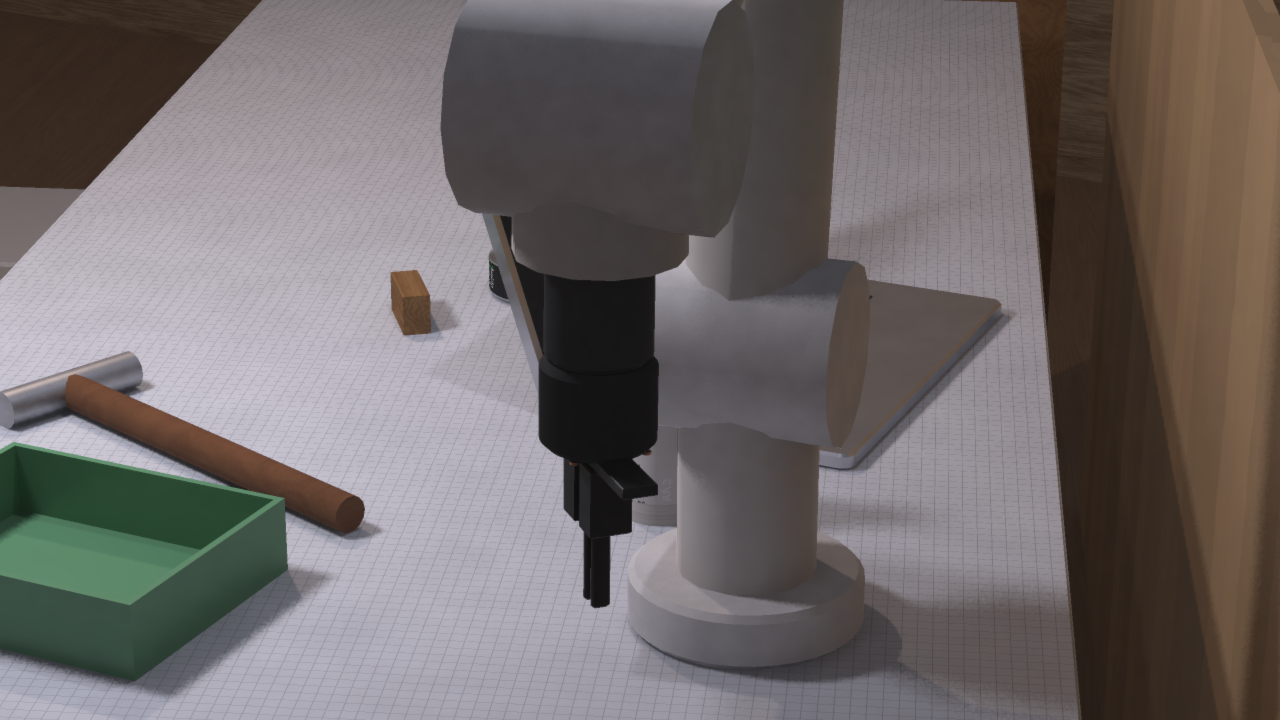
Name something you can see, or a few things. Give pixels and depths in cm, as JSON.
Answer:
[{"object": "block", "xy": [410, 302], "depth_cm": 212.7}, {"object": "hammer", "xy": [175, 436], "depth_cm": 189.9}]

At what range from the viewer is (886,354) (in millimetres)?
2069

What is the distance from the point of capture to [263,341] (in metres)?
2.124

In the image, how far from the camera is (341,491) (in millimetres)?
1803

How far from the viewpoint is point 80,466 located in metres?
1.793

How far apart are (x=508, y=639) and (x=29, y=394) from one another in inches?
18.88

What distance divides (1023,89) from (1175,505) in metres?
0.709

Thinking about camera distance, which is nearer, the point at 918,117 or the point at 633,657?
the point at 633,657

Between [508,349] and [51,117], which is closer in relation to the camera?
[508,349]

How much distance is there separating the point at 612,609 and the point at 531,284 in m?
0.348

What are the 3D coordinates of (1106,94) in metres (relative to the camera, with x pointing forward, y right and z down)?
(4.491, 0.747, -0.425)

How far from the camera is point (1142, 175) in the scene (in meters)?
2.623

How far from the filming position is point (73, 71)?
5.151m

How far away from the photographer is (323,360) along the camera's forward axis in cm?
208.7

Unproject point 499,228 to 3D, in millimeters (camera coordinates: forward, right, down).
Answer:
(1952, -98, -91)

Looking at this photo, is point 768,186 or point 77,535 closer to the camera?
point 768,186

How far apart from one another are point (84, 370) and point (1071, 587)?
147.5cm

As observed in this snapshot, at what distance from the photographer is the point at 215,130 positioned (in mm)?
2639
